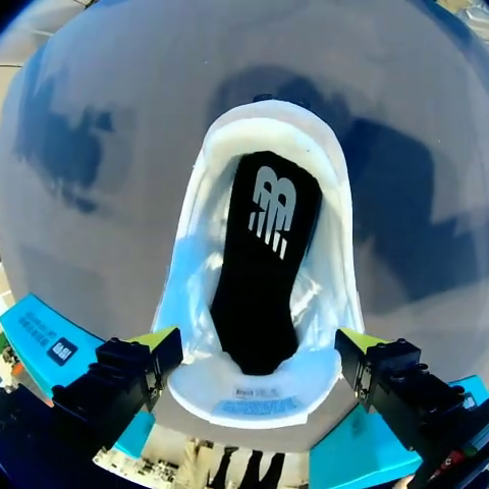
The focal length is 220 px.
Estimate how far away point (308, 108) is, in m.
0.15
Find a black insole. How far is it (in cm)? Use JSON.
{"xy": [261, 265], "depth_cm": 15.1}
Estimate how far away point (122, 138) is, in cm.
17.1
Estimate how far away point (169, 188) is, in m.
0.18
